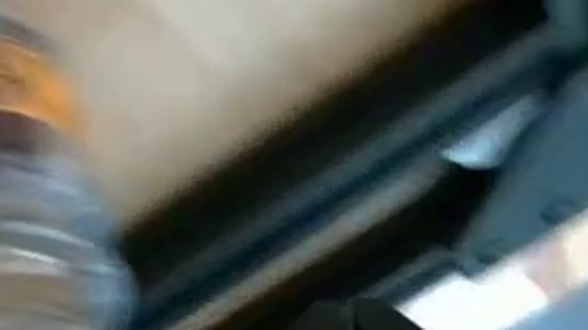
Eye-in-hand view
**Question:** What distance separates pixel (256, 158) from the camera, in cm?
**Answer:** Around 16.4 cm.

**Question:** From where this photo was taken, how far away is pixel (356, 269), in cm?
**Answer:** I'd estimate 19.7 cm.

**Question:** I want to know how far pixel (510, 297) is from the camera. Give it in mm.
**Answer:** Around 290 mm.

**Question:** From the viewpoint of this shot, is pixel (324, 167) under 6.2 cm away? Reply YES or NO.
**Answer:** NO

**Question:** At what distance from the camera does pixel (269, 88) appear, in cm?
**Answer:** Maybe 15.5 cm.

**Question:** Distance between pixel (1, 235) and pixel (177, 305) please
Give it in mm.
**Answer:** Roughly 66 mm.

